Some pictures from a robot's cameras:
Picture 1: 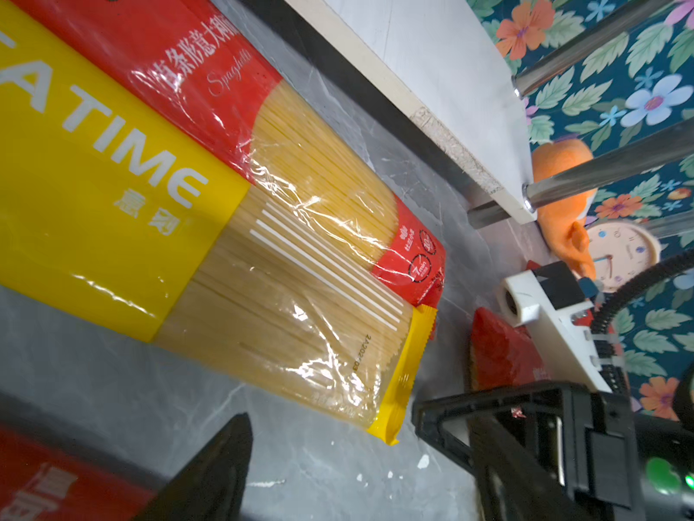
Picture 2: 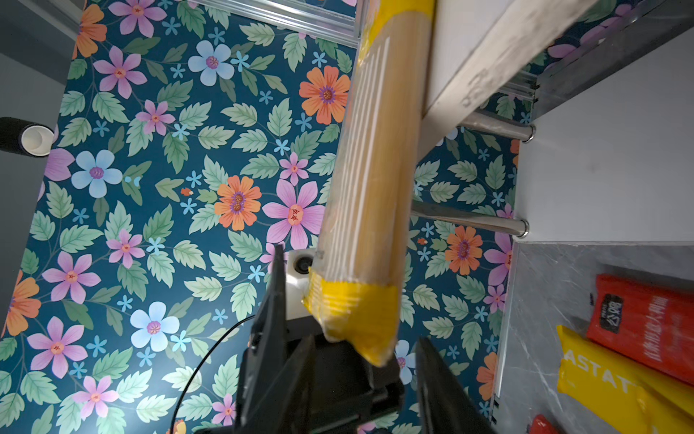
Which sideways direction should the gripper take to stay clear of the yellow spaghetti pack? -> Left.
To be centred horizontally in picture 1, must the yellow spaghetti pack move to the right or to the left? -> Right.
